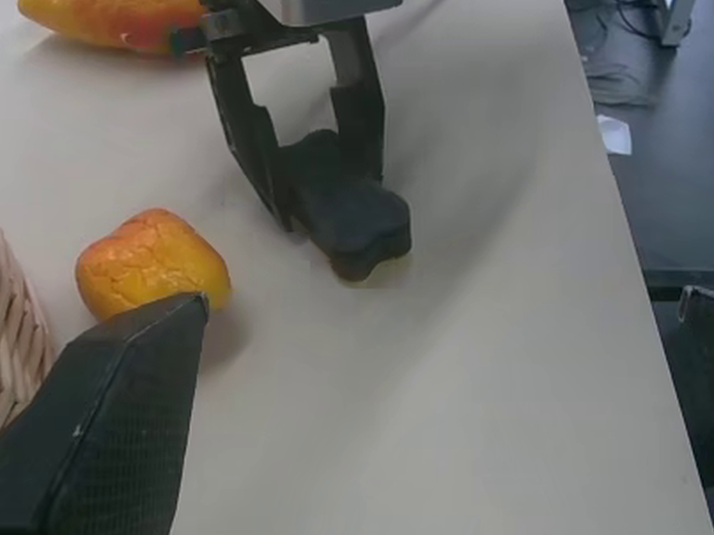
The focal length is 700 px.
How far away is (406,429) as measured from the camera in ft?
0.795

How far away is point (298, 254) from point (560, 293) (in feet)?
0.347

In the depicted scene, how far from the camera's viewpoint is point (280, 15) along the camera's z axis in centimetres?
18.9

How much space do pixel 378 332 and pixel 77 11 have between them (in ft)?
0.756

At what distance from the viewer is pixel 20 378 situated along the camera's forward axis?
0.217 m

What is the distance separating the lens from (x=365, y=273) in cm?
27.0

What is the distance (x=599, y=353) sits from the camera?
0.846ft

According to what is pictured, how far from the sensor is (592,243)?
289mm

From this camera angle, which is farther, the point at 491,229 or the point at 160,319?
the point at 491,229

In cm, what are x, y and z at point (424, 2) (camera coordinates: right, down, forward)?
(3.8, -15.1, 39.7)

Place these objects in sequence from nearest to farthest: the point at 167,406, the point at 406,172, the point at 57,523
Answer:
the point at 57,523 < the point at 167,406 < the point at 406,172

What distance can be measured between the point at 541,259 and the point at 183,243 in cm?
14.1

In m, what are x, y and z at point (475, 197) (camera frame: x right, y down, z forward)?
(0.051, -0.031, 0.306)

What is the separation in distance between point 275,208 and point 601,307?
133mm

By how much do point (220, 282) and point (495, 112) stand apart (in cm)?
16.6

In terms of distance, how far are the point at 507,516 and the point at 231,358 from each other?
11.3cm

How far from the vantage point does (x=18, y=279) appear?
240 mm

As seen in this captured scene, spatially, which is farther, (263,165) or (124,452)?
(263,165)

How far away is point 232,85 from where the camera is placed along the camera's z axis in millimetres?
259

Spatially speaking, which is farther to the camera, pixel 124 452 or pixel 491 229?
pixel 491 229

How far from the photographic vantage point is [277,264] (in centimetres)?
28.7

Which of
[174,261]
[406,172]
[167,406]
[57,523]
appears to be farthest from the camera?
[406,172]

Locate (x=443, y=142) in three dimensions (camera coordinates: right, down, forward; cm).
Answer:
(4.0, -5.8, 32.6)
